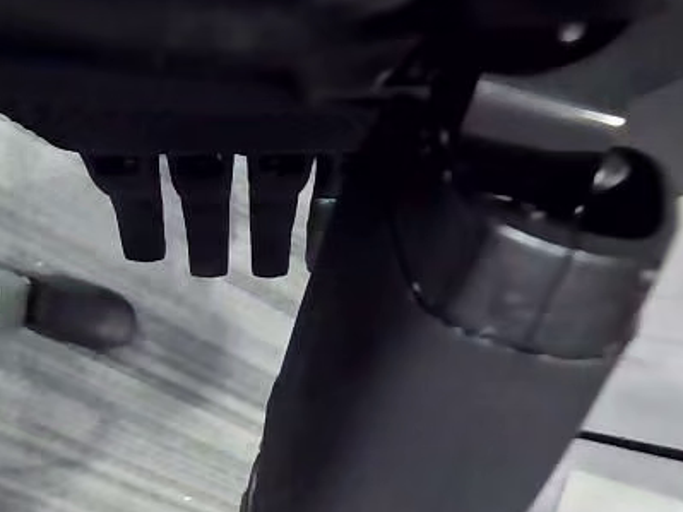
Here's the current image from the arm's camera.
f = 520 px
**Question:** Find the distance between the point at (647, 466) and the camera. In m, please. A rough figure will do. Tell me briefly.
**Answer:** That's 0.37 m.

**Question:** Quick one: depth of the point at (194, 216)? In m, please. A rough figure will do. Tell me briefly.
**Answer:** 0.16 m, roughly.

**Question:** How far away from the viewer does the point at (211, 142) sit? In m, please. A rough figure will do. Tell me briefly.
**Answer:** Looks like 0.08 m.

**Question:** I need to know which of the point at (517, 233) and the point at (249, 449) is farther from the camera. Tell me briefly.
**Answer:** The point at (249, 449), it's more distant.

